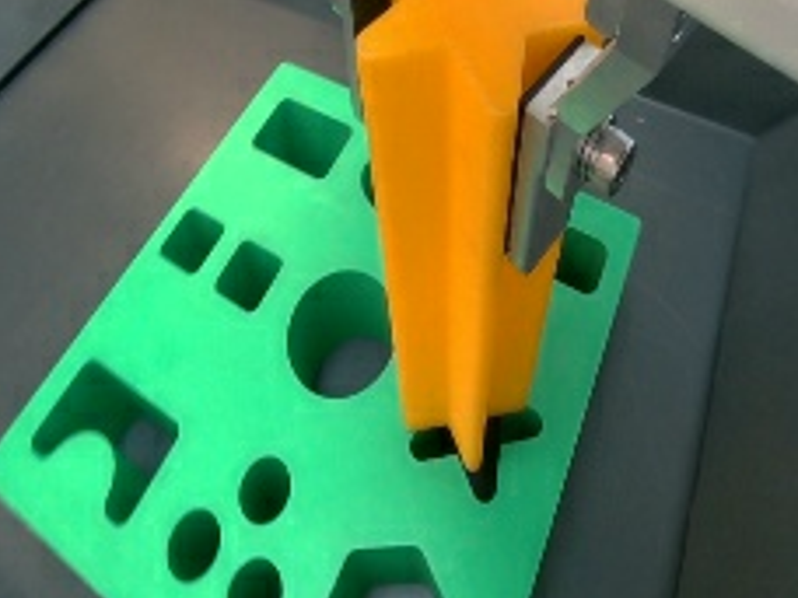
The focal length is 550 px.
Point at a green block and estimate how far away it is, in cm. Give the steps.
Pixel: (187, 456)
Edges: (97, 317), (550, 519)
Size in pixels = √((550 - 97)² + (519 - 317)²) = 496 px
Actual size ≈ 23.0 cm
Depth = focal length · actual size / size in pixels = 550 · 23.0 / 496 = 25.5 cm
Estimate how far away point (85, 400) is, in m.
0.269
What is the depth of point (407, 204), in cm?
14.0
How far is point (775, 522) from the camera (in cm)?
22.4
